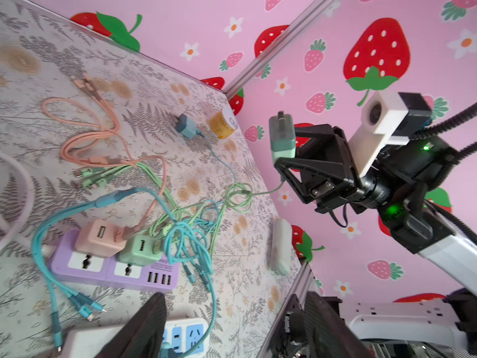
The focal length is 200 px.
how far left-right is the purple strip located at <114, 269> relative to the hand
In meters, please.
left: 0.155

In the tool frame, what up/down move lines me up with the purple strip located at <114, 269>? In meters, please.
down: 0.115

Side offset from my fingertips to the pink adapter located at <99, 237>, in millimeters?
left: 146

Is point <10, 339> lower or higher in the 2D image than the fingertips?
lower

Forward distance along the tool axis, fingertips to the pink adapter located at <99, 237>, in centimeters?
11.2

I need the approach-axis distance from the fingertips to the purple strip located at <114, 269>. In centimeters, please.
12.7

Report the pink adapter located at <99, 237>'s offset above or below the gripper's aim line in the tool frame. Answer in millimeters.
down: 54

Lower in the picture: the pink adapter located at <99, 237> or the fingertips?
the fingertips

